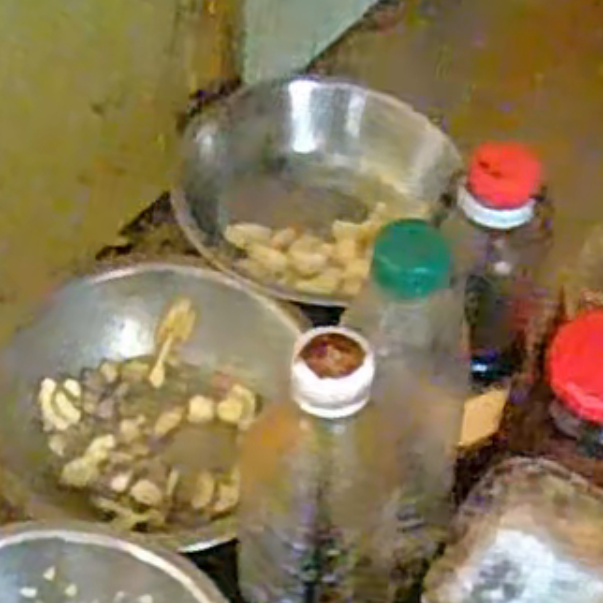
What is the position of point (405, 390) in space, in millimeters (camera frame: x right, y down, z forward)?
(51, 43, 617)

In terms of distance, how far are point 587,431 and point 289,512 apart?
0.17m

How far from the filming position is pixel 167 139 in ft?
2.68

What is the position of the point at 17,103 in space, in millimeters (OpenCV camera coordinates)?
(-149, -104, 675)

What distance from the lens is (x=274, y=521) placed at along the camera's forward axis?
595 mm

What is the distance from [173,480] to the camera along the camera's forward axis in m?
0.70

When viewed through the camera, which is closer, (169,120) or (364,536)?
(364,536)

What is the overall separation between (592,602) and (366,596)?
0.14 m

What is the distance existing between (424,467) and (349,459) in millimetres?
39

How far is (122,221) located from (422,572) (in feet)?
1.06

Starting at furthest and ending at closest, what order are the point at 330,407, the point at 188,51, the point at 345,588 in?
the point at 188,51
the point at 345,588
the point at 330,407

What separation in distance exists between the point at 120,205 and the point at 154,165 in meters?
0.03

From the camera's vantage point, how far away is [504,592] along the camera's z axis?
26.26 inches

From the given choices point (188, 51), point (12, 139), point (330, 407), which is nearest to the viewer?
point (330, 407)

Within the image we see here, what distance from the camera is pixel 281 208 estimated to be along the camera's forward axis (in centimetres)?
82.5

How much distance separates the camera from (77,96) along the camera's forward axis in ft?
2.37

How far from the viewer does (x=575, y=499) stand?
651mm

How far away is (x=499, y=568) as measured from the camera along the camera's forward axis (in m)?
0.68

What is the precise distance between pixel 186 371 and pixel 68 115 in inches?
6.39

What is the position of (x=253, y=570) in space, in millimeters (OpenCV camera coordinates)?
(-23, 127, 598)

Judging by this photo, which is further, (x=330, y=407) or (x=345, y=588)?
(x=345, y=588)

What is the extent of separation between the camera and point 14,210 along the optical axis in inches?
28.21

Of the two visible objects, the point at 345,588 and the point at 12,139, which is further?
the point at 12,139
